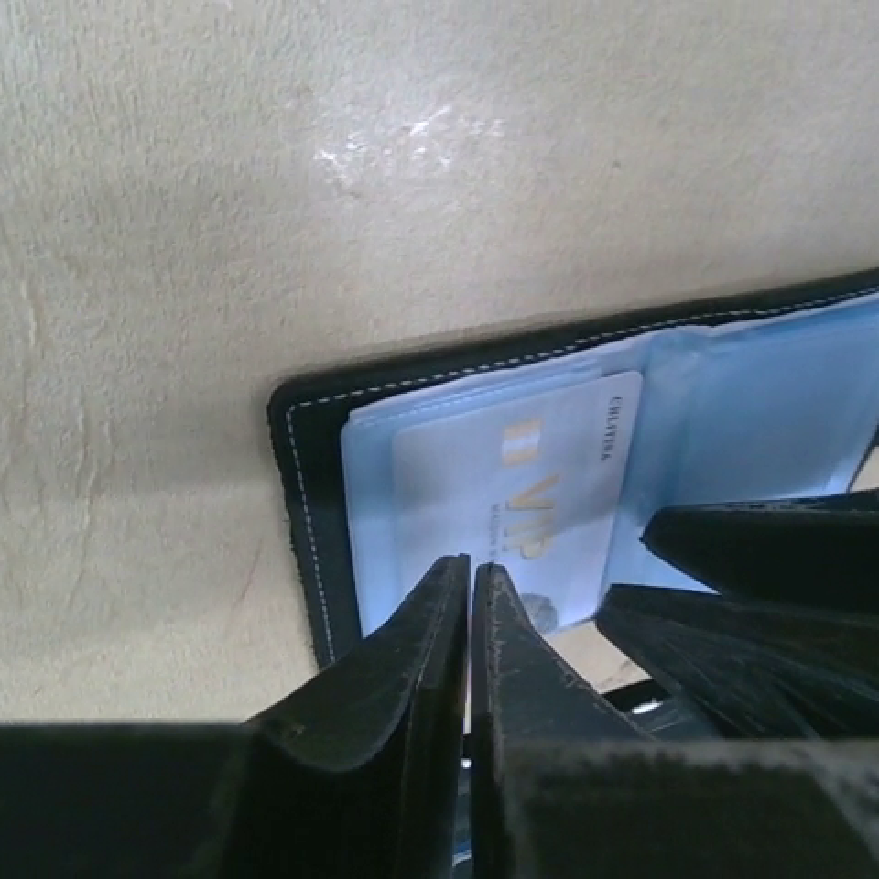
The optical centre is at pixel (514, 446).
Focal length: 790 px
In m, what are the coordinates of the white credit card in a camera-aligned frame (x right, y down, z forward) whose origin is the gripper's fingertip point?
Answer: 0.007, -0.019, 0.017
